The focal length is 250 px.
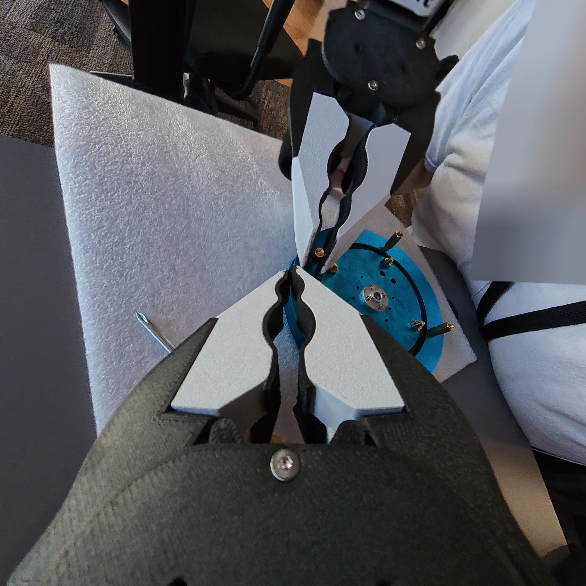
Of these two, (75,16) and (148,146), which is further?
(75,16)

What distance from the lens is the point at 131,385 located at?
11.5 cm

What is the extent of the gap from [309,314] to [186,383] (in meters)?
0.05

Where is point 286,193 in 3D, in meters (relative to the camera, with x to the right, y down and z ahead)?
(-0.005, -0.086, 0.211)

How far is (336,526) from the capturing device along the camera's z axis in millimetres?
42

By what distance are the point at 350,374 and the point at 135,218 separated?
148mm

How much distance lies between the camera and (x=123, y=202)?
14.5 centimetres

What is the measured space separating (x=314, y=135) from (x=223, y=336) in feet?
0.42

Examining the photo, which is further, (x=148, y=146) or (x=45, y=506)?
(x=148, y=146)

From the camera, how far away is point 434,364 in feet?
0.56

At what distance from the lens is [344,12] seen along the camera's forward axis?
0.14 m

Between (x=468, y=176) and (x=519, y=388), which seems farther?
(x=468, y=176)

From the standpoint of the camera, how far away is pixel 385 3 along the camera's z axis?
0.470ft

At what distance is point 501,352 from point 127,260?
12.17 inches

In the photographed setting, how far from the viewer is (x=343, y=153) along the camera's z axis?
0.18 metres

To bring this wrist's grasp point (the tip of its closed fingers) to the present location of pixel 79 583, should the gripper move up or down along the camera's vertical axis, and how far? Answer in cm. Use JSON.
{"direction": "down", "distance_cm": 5.8}

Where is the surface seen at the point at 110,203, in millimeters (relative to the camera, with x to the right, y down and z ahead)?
(-105, -51, 141)

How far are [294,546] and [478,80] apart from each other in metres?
0.36

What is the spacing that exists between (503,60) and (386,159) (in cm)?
19.0

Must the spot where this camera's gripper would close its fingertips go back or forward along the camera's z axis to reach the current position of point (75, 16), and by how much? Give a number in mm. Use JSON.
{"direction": "forward", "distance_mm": 892}

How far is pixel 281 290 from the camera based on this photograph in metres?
0.12

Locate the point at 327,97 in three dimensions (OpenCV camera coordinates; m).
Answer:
(0.020, -0.116, 0.146)

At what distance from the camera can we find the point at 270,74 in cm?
76.3

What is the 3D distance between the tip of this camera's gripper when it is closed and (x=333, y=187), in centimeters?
12.0

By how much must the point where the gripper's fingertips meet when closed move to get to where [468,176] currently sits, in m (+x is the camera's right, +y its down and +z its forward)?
(0.181, -0.105, 0.100)

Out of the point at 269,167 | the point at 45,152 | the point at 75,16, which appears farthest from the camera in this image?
the point at 75,16

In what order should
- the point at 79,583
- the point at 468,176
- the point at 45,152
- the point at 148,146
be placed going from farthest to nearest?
the point at 468,176 > the point at 148,146 > the point at 45,152 > the point at 79,583
